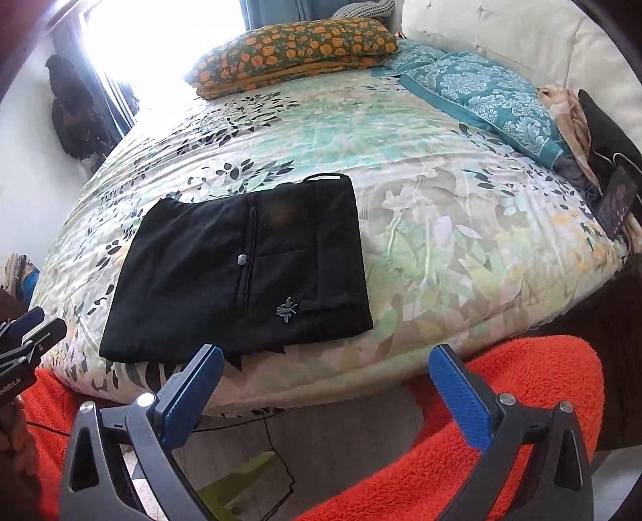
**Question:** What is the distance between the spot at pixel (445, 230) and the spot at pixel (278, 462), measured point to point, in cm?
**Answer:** About 67.9 cm, straight-line.

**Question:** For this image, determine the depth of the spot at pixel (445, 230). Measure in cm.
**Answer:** It's roughly 28.4 cm from the lens.

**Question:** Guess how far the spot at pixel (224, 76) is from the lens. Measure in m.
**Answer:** It's about 0.734 m away.

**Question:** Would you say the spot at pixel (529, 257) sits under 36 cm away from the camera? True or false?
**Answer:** true

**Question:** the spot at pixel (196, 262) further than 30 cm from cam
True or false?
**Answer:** false

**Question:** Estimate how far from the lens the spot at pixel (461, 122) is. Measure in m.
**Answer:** 0.465 m from the camera.

